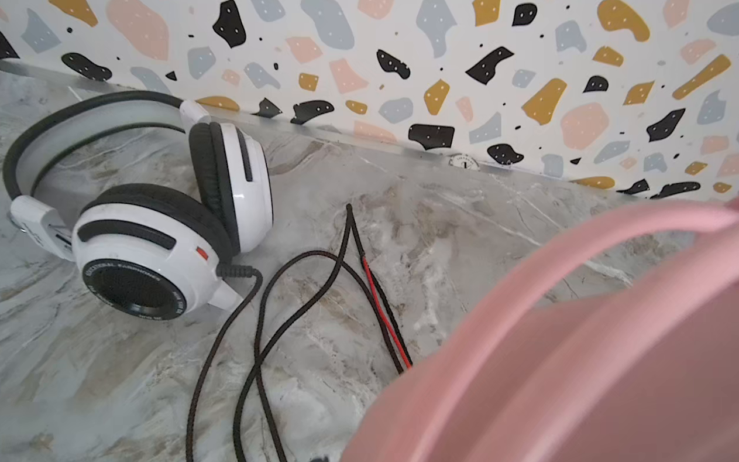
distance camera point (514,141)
0.510 metres.
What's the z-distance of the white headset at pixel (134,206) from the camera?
The white headset at pixel (134,206) sits about 0.238 metres away.
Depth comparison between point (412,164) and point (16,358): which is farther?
point (412,164)
